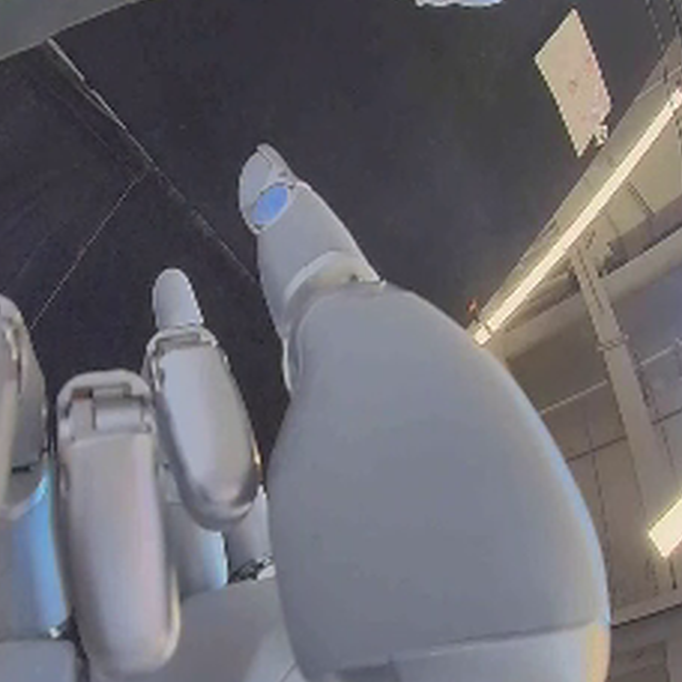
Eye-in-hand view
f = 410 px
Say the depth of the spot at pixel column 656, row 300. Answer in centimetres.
235.2 centimetres
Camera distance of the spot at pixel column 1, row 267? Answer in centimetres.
56.5 centimetres
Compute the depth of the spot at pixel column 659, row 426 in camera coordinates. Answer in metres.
2.075 metres
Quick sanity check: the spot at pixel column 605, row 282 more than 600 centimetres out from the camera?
no
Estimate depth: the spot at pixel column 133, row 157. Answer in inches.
31.7 inches
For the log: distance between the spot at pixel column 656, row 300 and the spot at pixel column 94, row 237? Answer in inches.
124.4 inches
